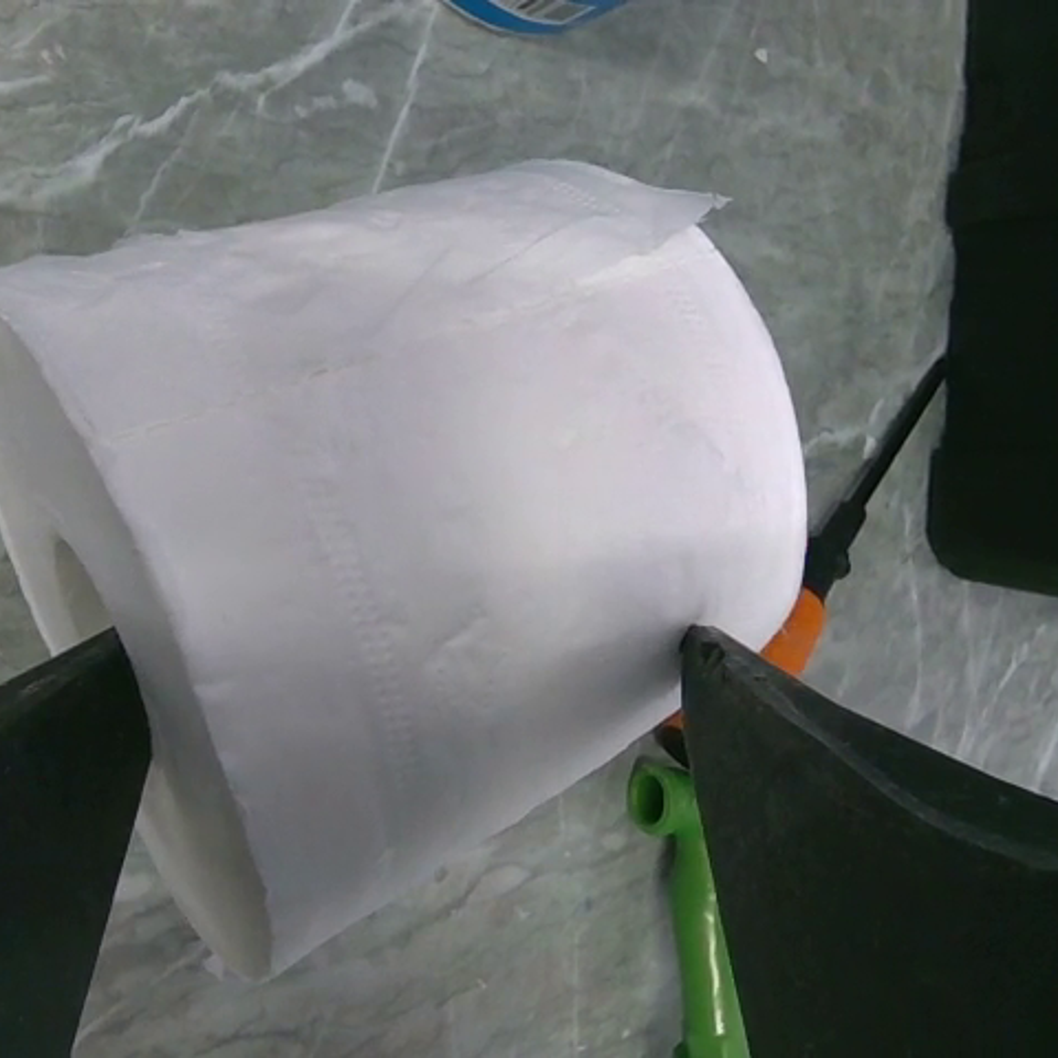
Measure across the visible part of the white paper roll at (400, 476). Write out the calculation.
True size ≈ 8.8 cm
Endpoints: (298, 216), (531, 807)
Apparent size = sqrt((531 - 298)^2 + (807 - 216)^2) = 635 px
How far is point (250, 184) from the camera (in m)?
0.21
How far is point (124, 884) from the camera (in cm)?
20.8
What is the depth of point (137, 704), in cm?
13.7
